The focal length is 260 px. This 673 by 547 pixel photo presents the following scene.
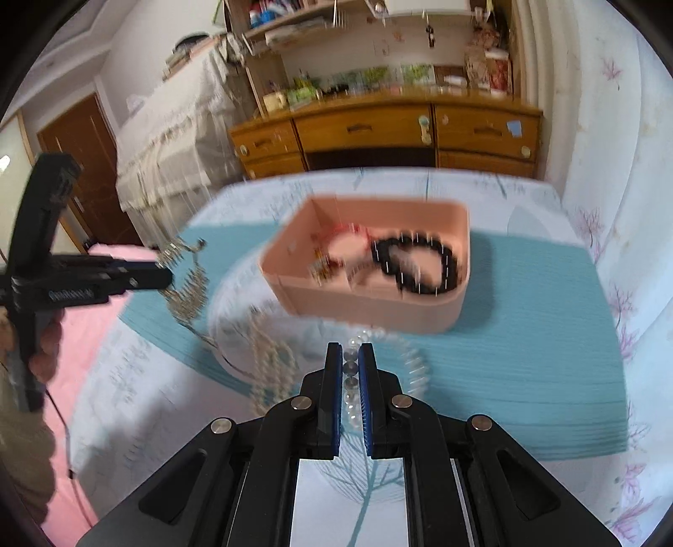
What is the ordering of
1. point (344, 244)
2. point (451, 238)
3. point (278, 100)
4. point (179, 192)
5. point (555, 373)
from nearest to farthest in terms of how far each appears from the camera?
point (555, 373), point (451, 238), point (344, 244), point (278, 100), point (179, 192)

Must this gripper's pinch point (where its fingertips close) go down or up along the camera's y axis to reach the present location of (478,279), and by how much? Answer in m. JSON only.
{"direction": "up", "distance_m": 0.046}

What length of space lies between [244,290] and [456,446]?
264 millimetres

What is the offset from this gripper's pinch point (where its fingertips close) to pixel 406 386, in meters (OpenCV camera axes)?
(0.041, 0.032, 0.043)

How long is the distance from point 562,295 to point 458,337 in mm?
123

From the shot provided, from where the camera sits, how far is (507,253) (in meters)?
0.231

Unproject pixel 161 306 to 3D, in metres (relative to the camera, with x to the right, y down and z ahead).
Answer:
(-0.263, 0.025, 0.296)

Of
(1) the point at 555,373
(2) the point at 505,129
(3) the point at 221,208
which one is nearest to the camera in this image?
(1) the point at 555,373

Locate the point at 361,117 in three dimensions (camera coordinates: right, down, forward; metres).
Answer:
(0.045, -0.569, 0.717)

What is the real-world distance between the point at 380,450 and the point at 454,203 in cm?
23.3

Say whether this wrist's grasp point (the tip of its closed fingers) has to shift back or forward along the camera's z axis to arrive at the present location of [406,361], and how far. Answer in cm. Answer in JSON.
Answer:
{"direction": "forward", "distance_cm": 5.6}

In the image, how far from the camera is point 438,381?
0.553 ft

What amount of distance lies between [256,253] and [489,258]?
275 millimetres

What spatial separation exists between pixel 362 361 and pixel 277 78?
1.515 meters

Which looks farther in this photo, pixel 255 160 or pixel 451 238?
pixel 255 160

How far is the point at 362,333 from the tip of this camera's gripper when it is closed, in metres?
0.081

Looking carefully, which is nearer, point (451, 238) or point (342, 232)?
point (451, 238)

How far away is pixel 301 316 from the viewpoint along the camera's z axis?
0.234 meters

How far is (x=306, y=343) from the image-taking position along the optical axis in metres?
0.214

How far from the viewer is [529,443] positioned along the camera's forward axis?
11.9 centimetres

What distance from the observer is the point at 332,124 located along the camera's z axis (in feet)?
2.526

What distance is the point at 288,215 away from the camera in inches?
14.30

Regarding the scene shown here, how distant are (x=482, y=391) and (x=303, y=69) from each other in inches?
61.91

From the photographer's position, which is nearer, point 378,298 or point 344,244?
point 378,298

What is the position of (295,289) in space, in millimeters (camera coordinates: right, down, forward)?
(-42, 0, 204)

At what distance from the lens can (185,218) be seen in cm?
128.4

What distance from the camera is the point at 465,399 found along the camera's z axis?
0.155 m
